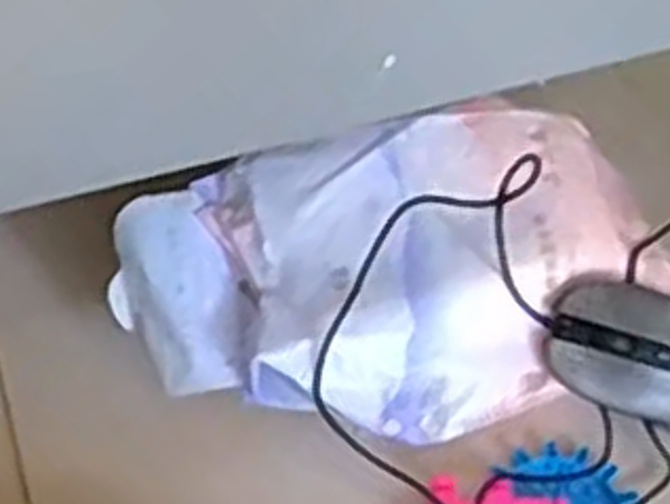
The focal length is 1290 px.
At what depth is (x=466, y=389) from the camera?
64.4 centimetres

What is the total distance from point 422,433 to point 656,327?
12.7 centimetres

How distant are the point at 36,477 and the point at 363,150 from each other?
9.53 inches

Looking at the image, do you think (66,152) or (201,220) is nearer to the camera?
(66,152)

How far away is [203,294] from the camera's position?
0.655 meters

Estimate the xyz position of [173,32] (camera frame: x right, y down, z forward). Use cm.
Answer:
(-6.8, -9.3, 54.6)

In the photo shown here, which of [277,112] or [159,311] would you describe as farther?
[159,311]

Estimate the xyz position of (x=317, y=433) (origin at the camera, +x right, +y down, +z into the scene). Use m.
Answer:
(-0.009, 0.094, 0.672)

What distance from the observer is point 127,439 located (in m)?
0.679

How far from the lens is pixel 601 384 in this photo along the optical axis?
0.658 meters

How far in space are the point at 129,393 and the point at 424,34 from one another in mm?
267

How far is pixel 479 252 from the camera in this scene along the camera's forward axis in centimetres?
66.1

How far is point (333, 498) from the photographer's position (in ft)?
2.146

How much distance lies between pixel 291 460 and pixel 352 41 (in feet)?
0.756

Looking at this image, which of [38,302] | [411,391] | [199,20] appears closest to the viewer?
[199,20]

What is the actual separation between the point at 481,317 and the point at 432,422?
0.189ft

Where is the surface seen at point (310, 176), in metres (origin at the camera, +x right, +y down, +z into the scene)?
(-0.013, -0.039, 0.671)

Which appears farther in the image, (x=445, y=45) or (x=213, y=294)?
(x=213, y=294)

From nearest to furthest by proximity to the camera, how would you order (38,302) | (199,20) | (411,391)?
(199,20) → (411,391) → (38,302)

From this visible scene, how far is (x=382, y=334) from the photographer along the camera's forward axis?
0.627 meters

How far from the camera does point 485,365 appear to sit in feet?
2.124

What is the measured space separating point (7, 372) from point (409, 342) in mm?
228

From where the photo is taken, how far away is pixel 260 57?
0.548 meters
